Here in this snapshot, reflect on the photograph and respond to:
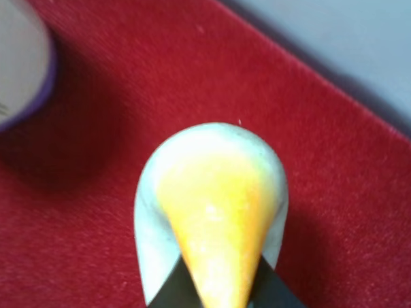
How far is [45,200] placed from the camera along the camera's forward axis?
185mm

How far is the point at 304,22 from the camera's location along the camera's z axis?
0.18 metres

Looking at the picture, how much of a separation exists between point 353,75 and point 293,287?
0.10 meters

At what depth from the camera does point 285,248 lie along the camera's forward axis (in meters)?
0.17

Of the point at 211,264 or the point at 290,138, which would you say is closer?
the point at 211,264

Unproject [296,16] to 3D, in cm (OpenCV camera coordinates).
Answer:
(4.0, -6.0, 18.1)

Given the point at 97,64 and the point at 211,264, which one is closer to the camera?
the point at 211,264

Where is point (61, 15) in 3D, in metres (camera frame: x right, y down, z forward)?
(-0.068, -0.066, 0.198)

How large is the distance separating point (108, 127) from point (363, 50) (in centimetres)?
11.6

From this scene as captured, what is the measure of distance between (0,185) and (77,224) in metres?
0.04

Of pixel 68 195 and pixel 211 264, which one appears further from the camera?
pixel 68 195

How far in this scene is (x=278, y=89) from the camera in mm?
184

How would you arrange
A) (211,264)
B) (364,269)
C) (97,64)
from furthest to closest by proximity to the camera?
(97,64), (364,269), (211,264)

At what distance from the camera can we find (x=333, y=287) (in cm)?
17.0

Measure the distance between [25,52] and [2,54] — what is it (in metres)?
0.01

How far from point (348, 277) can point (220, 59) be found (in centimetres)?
10.8

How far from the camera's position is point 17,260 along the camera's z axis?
0.18 meters

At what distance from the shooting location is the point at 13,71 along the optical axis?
0.16 m

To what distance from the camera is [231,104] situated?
0.18 m

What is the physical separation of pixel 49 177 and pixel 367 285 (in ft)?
0.47

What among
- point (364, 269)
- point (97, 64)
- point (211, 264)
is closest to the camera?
point (211, 264)

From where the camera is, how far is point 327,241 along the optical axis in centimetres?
17.3

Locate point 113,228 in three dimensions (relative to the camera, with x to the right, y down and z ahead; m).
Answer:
(-0.040, 0.032, 0.180)
